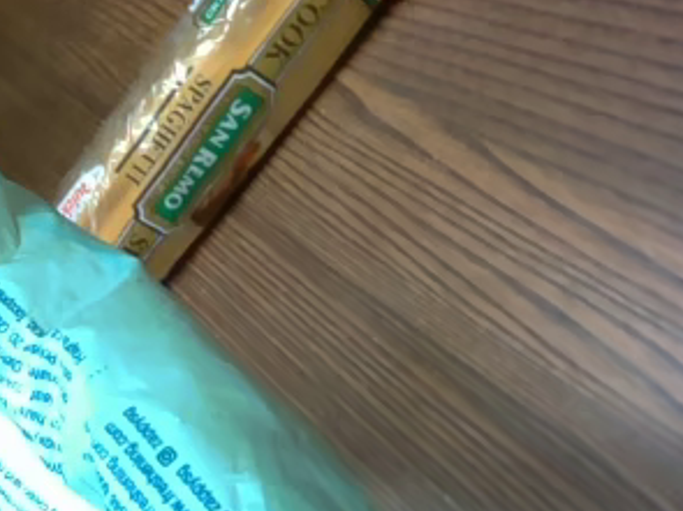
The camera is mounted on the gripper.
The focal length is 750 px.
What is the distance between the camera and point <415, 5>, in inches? 13.1 in from the camera.
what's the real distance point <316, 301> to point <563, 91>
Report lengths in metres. 0.122 m
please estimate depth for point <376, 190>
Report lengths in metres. It's about 0.322 m away.
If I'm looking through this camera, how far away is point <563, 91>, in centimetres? Depth: 29.8 cm.
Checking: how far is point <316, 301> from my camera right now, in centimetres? That's 32.3 cm.
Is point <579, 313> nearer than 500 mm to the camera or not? Yes.
